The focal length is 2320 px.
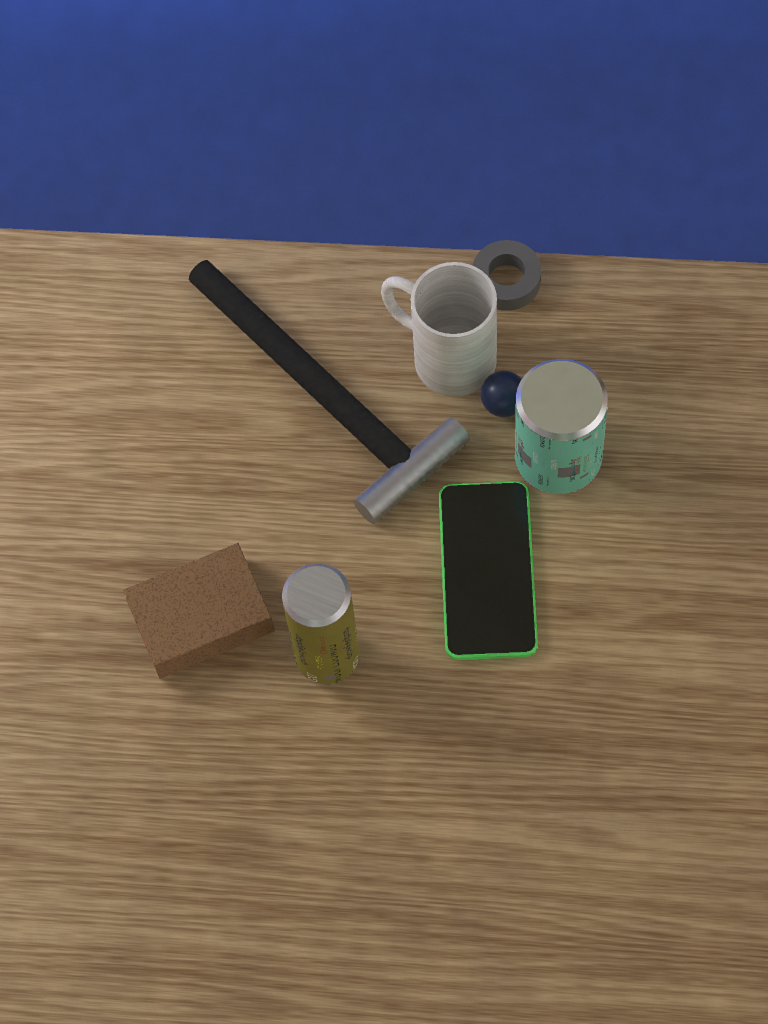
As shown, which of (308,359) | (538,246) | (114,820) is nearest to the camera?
(114,820)

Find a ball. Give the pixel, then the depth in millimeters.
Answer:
[500, 393], 1955 millimeters

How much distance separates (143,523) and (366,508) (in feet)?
0.628

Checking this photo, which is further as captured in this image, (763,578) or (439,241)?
(439,241)

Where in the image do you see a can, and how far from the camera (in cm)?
[321,623], 177.4 cm

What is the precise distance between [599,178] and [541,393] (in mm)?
621

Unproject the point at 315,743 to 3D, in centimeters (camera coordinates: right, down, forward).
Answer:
(-5.5, 18.6, 187.3)

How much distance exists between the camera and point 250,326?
6.591ft

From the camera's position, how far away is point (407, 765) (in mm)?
1862

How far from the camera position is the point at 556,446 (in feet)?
6.131

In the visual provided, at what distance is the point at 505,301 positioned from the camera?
2016mm

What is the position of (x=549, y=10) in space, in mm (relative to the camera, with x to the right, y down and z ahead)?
(155, -470, 2177)

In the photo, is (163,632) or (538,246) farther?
(538,246)

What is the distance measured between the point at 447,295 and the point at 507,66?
38.7 centimetres

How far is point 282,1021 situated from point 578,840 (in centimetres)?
27.0

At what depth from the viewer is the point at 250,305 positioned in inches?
79.38

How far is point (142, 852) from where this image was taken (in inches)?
72.48

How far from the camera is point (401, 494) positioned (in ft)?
6.367

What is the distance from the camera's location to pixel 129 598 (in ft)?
6.228
